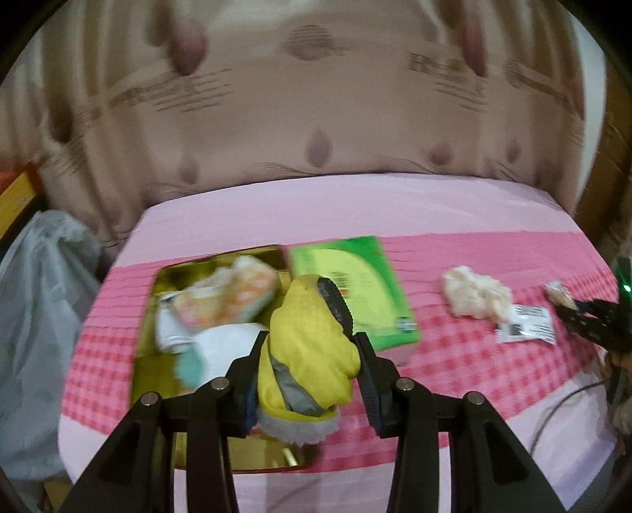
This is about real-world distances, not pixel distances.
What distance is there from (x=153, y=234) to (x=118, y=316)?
0.196 meters

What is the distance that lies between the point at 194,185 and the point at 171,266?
299 millimetres

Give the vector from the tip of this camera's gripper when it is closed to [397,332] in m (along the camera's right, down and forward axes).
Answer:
(0.069, 0.014, 0.050)

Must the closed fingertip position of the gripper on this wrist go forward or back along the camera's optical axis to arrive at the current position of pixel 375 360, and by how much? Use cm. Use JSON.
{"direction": "back", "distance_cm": 4.0}

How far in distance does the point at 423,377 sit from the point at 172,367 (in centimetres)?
27.3

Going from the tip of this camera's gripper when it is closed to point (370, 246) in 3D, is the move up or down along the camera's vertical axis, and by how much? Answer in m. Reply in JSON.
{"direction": "up", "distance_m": 0.061}

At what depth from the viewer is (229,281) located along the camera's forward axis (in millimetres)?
222

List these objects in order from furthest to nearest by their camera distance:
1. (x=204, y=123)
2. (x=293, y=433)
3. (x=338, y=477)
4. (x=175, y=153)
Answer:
1. (x=175, y=153)
2. (x=204, y=123)
3. (x=338, y=477)
4. (x=293, y=433)

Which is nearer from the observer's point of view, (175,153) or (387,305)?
(387,305)

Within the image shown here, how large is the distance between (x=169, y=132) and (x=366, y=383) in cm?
55.0

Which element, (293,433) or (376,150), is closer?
(293,433)

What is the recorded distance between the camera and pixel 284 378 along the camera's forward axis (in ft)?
0.283

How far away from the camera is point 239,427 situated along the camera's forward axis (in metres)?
0.063

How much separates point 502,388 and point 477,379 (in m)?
0.038

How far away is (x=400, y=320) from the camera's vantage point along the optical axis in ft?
0.614

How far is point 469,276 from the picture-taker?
0.845 ft

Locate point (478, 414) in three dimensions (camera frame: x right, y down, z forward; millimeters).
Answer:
(53, 46, 53)

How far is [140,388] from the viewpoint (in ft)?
0.584

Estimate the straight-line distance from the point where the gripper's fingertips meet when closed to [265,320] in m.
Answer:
0.144

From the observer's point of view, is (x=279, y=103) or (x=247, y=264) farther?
(x=279, y=103)

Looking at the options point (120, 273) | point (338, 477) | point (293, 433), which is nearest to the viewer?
point (293, 433)

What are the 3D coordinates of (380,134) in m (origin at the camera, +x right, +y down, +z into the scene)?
(0.139, -0.280, 0.423)

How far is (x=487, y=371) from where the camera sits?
196 millimetres

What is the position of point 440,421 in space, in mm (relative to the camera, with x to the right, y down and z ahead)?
(43, 50, 61)

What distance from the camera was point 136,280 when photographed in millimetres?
329

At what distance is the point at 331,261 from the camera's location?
0.768 feet

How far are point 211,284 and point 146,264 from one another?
24.1 cm
